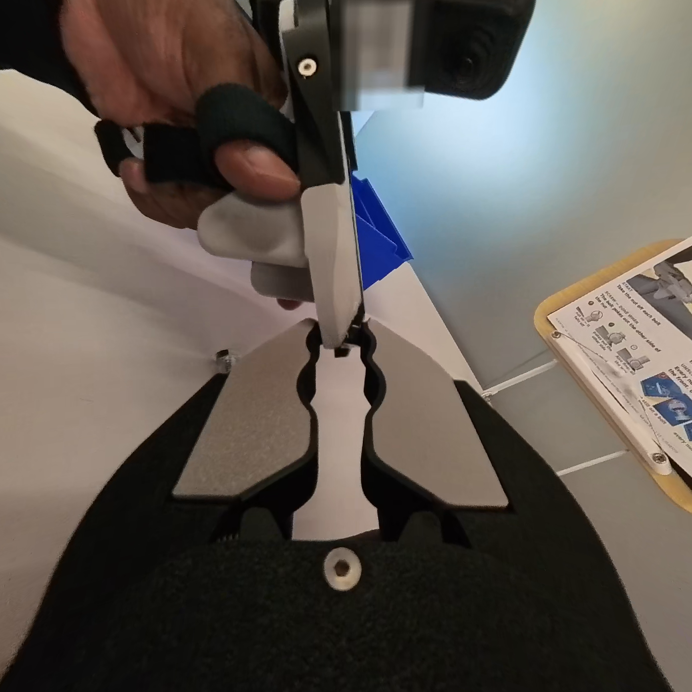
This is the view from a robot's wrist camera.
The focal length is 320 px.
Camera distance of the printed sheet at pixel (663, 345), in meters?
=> About 0.42 m.
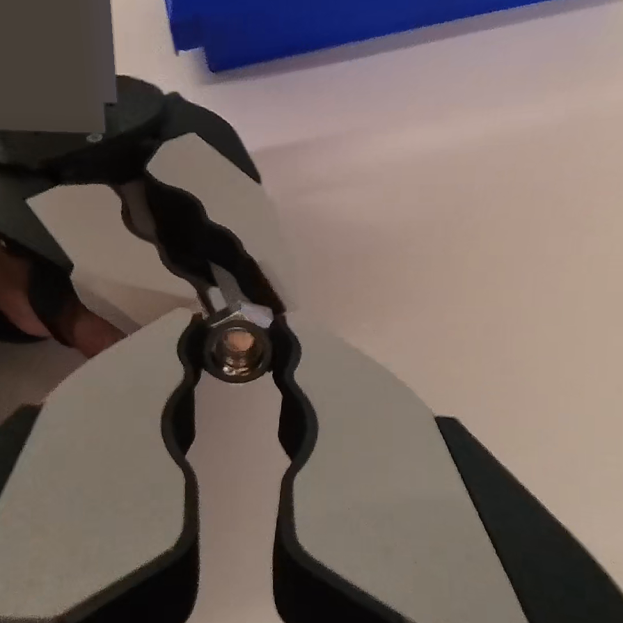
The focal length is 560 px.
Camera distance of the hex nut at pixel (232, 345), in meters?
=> About 0.12 m.
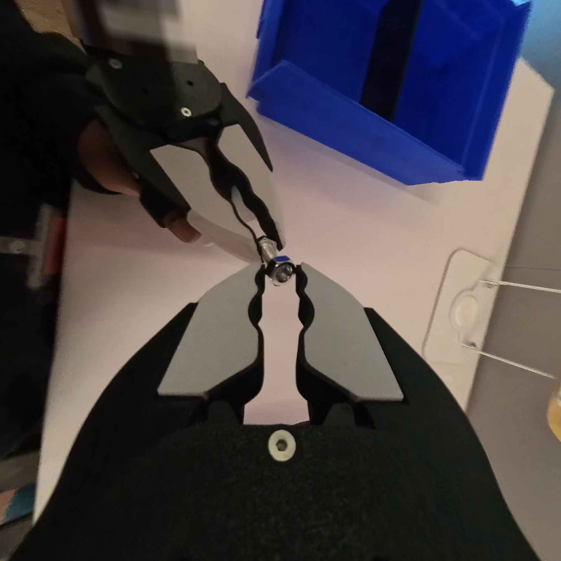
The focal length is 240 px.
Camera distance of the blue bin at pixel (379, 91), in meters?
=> About 0.28 m.
